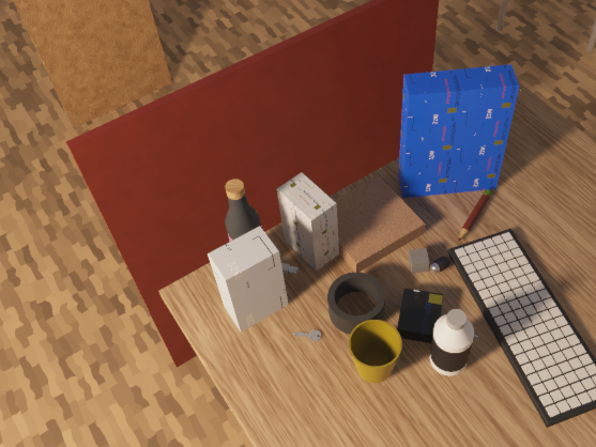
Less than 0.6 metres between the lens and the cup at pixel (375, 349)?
No.
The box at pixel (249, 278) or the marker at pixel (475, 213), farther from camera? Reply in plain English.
As for the box at pixel (249, 278) and the marker at pixel (475, 213), the farther away is the marker.
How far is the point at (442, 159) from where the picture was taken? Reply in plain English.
Seen from the camera, the point at (442, 159) lies at a depth of 1.3 metres.
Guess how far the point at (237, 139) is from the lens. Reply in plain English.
Seen from the camera, the point at (237, 139) lies at a depth of 1.7 metres.
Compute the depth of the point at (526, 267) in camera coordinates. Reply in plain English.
The range from the camera to the point at (526, 267) is 1.3 metres.
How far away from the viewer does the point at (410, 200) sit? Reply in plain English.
The z-distance from the camera to the point at (410, 200) is 1.4 metres.
